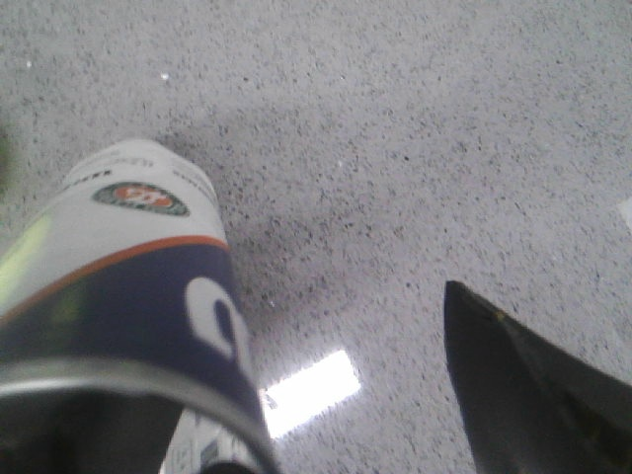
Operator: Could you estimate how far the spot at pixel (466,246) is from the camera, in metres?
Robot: Roughly 0.31 m.
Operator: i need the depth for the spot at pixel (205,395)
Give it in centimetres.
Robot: Roughly 10 cm.
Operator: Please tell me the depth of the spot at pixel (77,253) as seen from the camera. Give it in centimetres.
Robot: Roughly 12 cm.
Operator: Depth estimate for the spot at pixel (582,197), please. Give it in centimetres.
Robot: Roughly 34 cm.
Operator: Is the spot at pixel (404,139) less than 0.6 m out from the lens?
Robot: Yep.
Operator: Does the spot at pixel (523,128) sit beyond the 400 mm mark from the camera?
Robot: Nope.
